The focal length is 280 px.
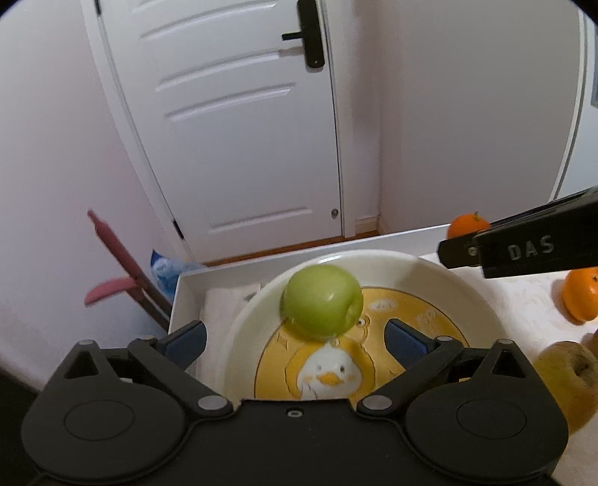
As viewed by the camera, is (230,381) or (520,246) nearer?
(520,246)

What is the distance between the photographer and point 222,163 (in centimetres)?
102.7

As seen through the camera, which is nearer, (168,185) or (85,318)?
(85,318)

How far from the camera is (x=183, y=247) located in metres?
1.269

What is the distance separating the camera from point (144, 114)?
0.819m

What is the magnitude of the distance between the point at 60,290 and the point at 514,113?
1.047 metres

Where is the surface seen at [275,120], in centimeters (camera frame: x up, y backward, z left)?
(51.1, -93.7, 7.6)

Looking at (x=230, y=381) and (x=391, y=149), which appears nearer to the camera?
(x=230, y=381)

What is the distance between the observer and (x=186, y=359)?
0.116 metres

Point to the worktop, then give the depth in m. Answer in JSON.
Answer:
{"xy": [523, 299], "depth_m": 0.197}

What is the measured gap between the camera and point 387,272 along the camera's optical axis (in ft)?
0.719

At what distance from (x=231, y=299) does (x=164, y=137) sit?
94.7 centimetres

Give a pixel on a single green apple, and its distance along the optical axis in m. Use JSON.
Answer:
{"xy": [322, 302], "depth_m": 0.170}

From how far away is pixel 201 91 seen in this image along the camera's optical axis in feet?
2.666

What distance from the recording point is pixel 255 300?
19.5 centimetres

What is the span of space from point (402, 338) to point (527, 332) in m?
0.165

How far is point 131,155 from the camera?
2.968 feet

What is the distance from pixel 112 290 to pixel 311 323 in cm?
31.7

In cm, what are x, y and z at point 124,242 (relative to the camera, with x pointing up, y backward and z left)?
(5.9, -84.1, 60.1)
